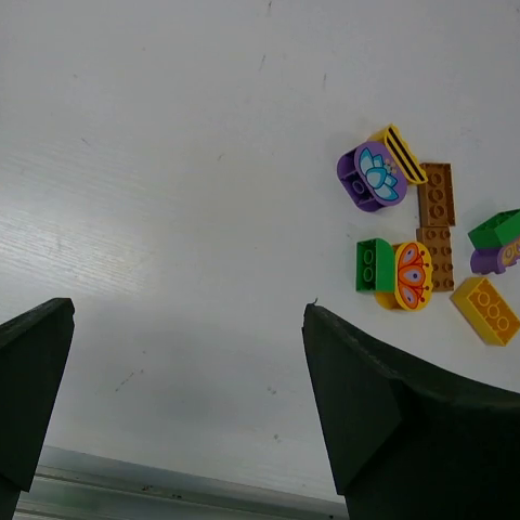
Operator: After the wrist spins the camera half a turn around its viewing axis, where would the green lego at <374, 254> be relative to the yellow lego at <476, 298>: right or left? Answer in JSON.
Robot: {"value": "right"}
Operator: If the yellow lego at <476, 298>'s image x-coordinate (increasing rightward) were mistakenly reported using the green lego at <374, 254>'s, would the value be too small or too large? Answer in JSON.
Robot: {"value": "too small"}
